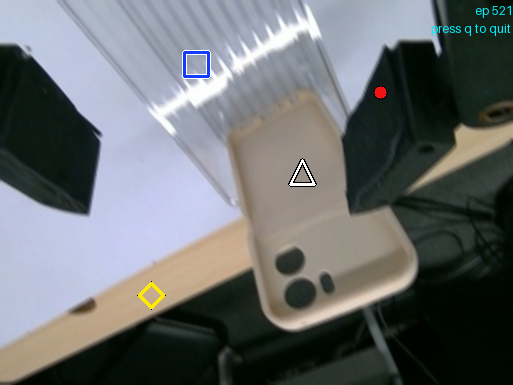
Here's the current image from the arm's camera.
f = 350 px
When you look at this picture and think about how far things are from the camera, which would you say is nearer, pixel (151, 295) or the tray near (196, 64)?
the tray near (196, 64)
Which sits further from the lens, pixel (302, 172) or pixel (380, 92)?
pixel (302, 172)
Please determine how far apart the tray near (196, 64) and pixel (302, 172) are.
0.110 metres
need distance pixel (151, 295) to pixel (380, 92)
0.426 metres
